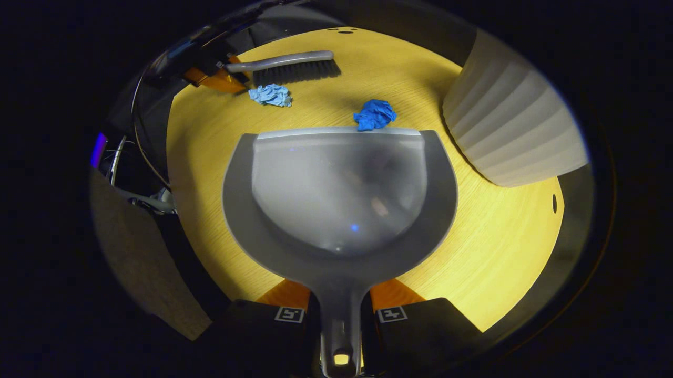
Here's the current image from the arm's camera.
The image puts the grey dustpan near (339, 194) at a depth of 6.0 inches.
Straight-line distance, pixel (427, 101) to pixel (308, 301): 11.0 inches.
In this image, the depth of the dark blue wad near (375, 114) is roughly 5.7 inches.
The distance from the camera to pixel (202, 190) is 7.1 inches.
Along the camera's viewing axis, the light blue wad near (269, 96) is 6.8 inches out.
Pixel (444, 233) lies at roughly 4.1 inches from the camera.
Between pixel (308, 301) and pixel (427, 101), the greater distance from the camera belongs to pixel (427, 101).
